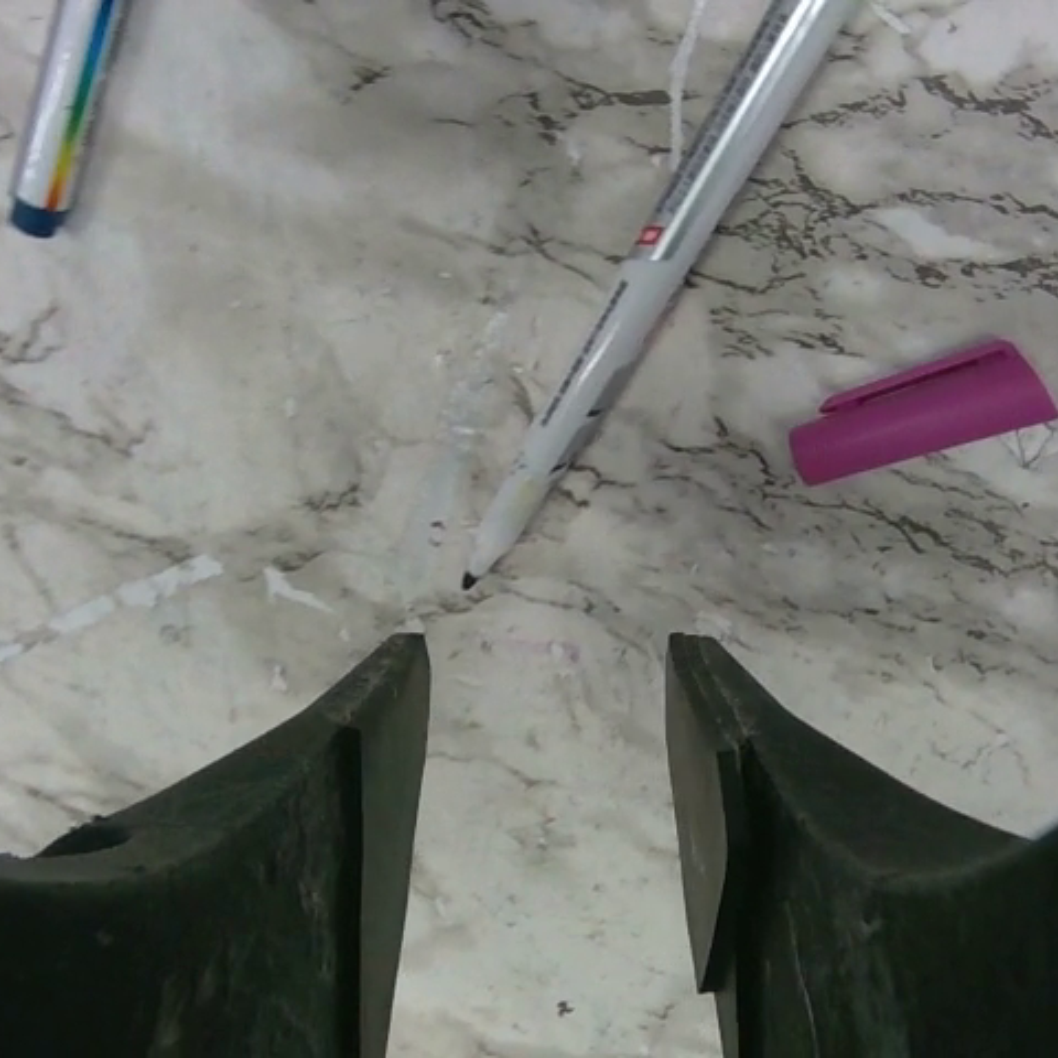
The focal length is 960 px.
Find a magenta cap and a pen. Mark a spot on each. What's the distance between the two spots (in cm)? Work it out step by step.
Magenta cap: at (959, 397), depth ≈ 15.3 cm
Pen: at (699, 208), depth ≈ 15.3 cm
Gap in the image plane ≈ 5.2 cm
Depth gap = 15.3 - 15.3 = 0.0 cm
Straight-line distance = √(gap in the image plane² + depth gap²) = √(5.2² + 0.0²) = 5.2 cm
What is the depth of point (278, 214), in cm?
18.4
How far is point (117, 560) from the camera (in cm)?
23.2
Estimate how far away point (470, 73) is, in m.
0.164
